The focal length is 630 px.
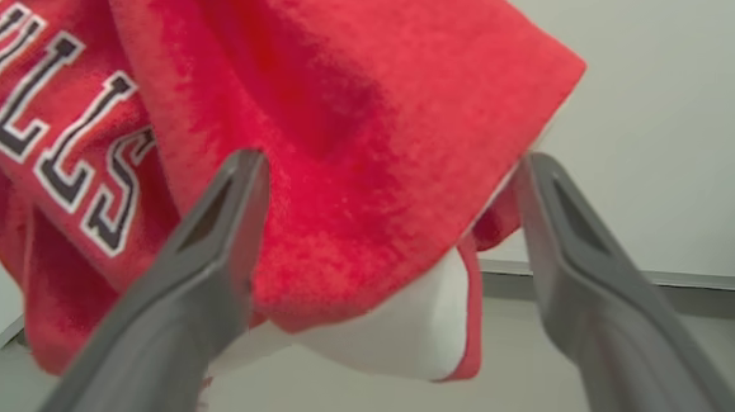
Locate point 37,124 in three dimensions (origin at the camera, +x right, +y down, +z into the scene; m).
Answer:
(-0.062, -0.015, 0.117)

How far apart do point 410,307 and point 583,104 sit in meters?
0.633

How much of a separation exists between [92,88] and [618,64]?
0.655 m

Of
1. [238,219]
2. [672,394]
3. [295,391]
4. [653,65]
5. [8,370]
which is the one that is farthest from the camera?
[8,370]

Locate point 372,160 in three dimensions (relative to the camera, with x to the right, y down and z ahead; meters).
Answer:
(0.001, -0.009, 0.122)

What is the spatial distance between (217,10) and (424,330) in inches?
3.11

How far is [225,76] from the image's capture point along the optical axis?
12.7 cm

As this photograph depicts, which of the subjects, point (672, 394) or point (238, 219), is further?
point (238, 219)

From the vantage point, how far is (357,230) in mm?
125

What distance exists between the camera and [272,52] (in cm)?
12.2

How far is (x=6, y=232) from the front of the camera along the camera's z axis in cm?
13.8

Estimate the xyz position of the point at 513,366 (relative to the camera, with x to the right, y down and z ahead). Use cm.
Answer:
(17.8, 19.4, 79.2)

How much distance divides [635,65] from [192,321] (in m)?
0.684

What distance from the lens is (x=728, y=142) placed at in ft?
2.237

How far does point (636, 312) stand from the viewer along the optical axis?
0.259ft

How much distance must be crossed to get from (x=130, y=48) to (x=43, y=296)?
5.7cm

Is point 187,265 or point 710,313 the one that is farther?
point 710,313

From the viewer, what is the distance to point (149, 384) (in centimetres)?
7.2

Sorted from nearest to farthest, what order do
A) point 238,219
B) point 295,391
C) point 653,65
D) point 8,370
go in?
point 238,219 → point 653,65 → point 295,391 → point 8,370

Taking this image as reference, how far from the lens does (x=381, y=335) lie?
135mm

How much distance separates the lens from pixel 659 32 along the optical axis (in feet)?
2.102

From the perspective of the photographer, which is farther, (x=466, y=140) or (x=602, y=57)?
(x=602, y=57)

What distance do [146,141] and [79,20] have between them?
0.027m
